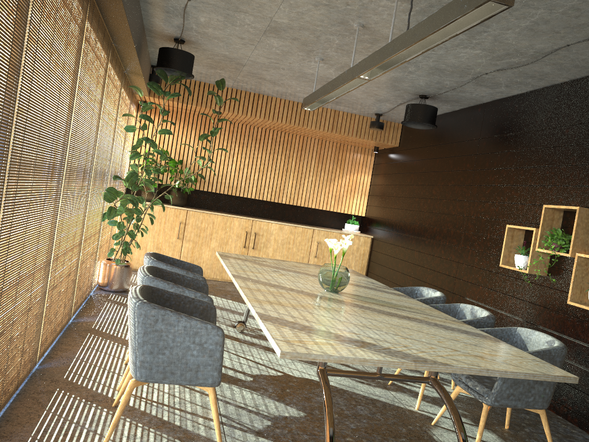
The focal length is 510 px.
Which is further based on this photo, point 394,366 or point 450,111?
point 450,111

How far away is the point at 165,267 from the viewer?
4901 mm

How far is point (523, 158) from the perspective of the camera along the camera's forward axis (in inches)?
244

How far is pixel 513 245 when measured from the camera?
5939 millimetres

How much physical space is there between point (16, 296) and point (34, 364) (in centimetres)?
108

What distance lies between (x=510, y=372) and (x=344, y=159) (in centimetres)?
809

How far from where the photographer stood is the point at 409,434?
13.4 ft

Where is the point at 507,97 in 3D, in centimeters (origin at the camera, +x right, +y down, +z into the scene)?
(278, -161, 667)

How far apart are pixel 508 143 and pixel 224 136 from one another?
565cm

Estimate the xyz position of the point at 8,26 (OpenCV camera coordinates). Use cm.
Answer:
(-136, -93, 244)

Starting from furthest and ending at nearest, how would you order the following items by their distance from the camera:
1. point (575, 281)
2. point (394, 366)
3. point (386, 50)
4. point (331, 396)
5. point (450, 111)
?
point (450, 111) > point (575, 281) > point (386, 50) > point (331, 396) > point (394, 366)

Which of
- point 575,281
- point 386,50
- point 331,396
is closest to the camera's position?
point 331,396

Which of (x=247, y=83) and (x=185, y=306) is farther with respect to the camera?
(x=247, y=83)

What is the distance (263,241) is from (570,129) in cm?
575

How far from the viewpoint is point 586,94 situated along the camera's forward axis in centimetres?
536

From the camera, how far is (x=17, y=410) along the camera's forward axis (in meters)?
3.44

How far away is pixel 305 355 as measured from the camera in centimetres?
260

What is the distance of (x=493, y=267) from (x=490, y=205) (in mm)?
837

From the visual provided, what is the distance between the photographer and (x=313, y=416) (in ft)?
13.5

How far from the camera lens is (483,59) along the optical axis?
213 inches

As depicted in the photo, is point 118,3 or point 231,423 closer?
point 231,423

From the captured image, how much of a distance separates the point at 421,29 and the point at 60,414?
356 cm

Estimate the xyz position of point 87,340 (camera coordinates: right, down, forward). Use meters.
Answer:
(-2.05, 1.19, 5.06)
